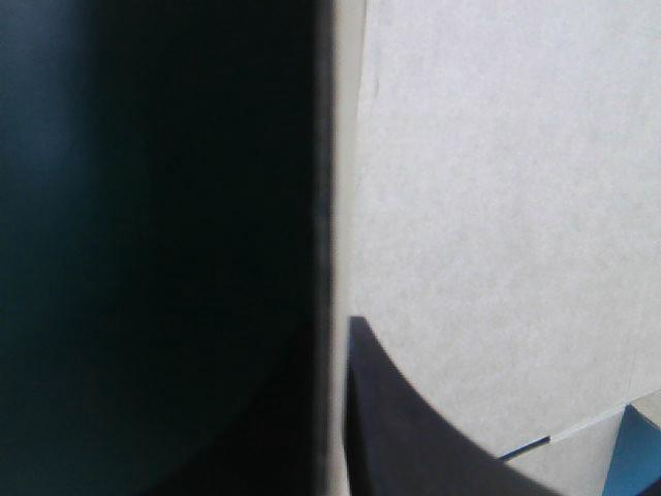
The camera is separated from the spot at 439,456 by 6.6 centimetres.
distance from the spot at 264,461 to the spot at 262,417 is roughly 1.2 centimetres
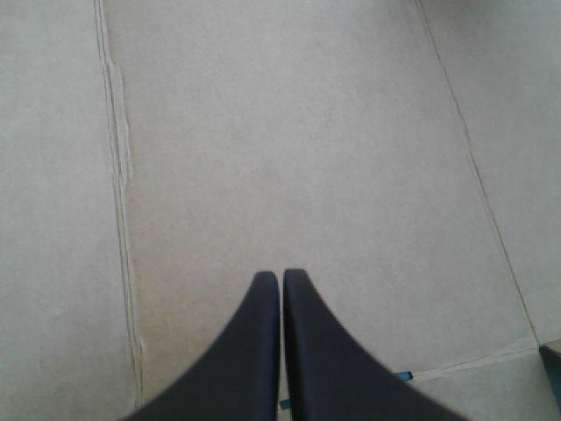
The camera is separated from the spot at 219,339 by 8.3 centimetres.
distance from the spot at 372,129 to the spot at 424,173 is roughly 3.6 centimetres
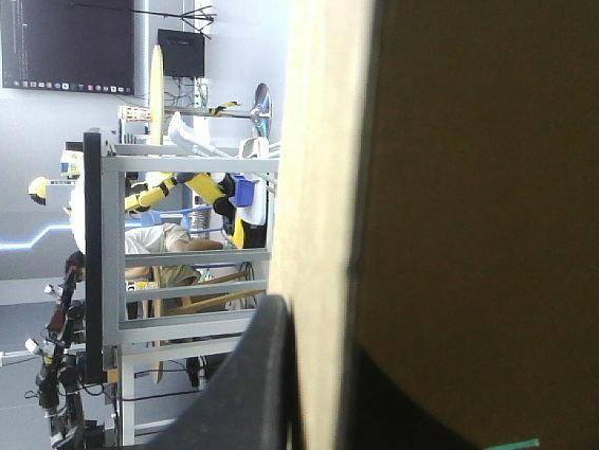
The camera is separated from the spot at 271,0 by 363.8 centimetres.
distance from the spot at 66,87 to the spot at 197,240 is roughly 214.4 centimetres
